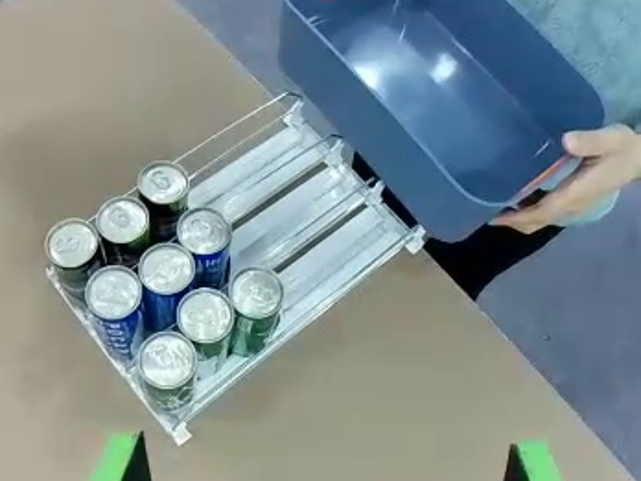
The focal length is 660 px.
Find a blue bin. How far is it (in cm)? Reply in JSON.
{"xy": [404, 45], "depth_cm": 68.3}
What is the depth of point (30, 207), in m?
0.750
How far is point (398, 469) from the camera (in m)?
0.700
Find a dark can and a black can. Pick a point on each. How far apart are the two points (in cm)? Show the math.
Dark can: pixel (166, 266), depth ≈ 59.9 cm
Black can: pixel (72, 242), depth ≈ 61.0 cm
Difference across the image ≈ 10.0 cm
Depth difference = 61.0 - 59.9 = 1.1 cm
Distance = sqrt(difference across the image^2 + depth difference^2) = sqrt(10.0^2 + 1.1^2) = 10.1 cm
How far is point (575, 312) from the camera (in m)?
1.874
